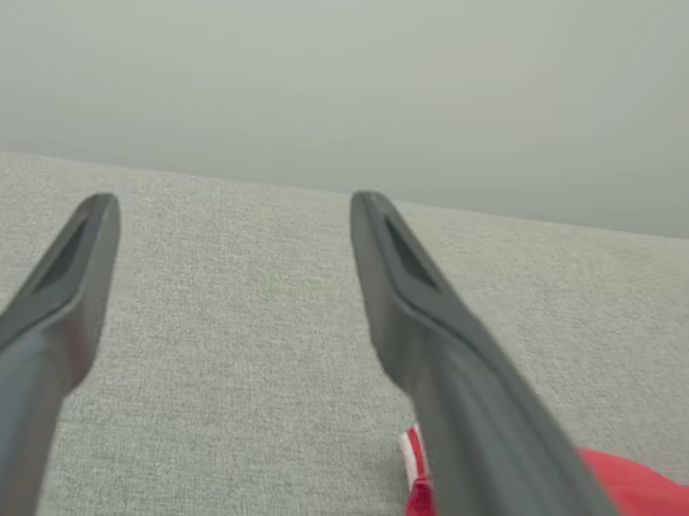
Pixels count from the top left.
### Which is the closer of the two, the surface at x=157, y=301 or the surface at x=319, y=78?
the surface at x=157, y=301

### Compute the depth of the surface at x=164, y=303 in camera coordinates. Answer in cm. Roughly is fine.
about 32 centimeters

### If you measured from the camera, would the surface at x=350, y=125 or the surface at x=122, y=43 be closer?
the surface at x=122, y=43

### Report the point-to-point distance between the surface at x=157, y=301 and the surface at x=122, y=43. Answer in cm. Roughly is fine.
about 42 centimeters

